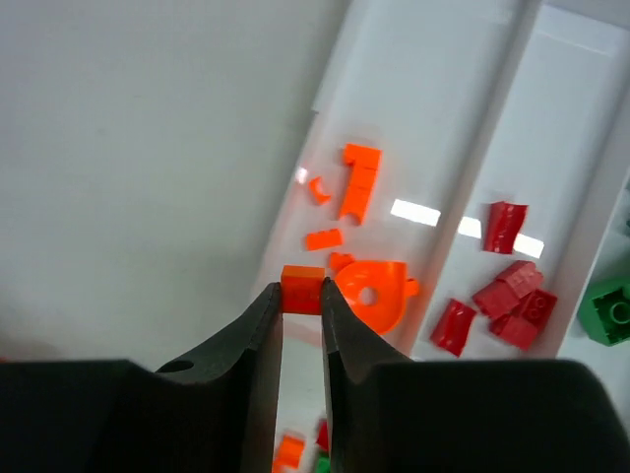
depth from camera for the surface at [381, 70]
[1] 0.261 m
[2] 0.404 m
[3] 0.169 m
1
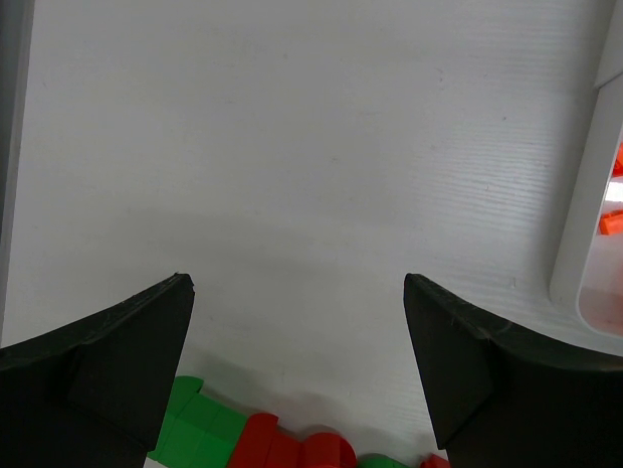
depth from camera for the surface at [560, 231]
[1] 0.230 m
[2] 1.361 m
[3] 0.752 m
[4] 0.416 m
1
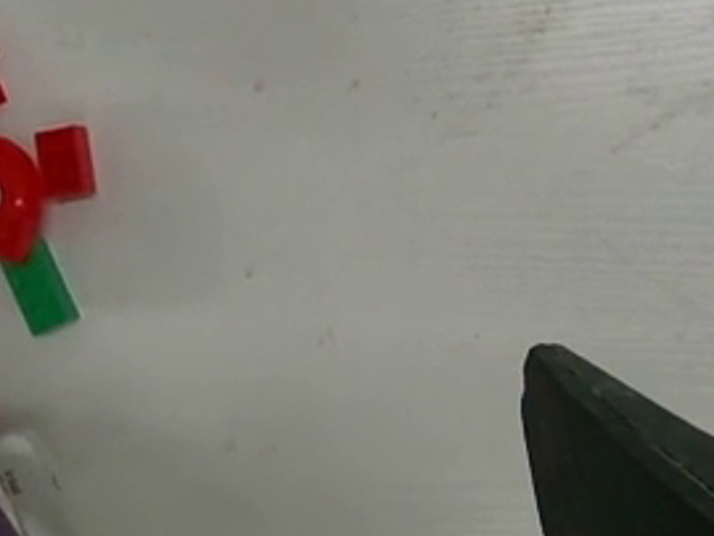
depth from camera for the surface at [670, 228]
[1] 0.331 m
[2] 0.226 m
1
